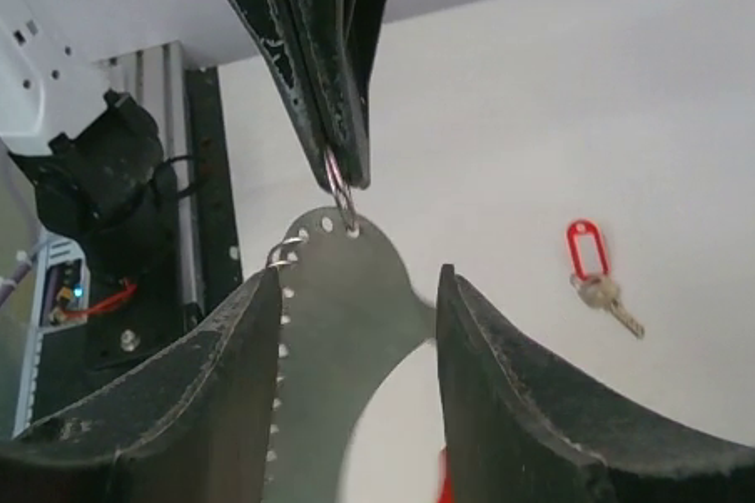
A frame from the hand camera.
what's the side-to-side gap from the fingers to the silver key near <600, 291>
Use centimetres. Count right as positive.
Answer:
+16.2
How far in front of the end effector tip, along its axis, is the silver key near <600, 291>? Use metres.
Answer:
0.179
